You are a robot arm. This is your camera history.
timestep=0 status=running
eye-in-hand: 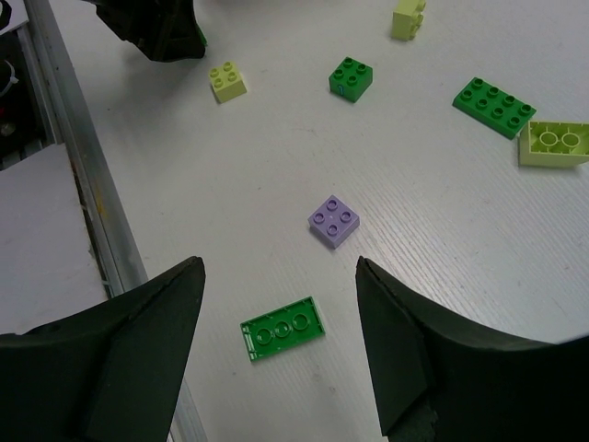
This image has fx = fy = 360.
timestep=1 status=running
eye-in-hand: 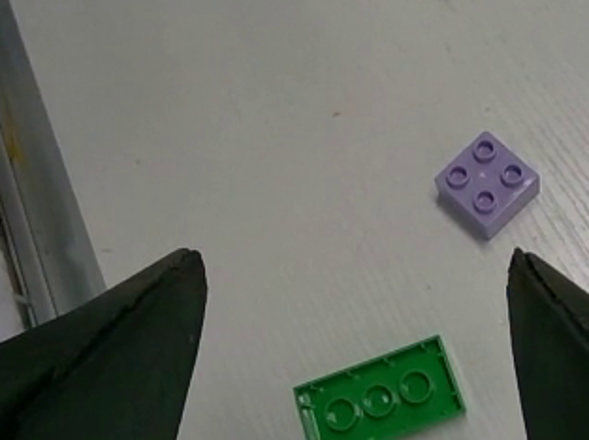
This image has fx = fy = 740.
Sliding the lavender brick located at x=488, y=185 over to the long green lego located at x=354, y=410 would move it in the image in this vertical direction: down.
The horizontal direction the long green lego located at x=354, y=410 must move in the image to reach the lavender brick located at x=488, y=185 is right.
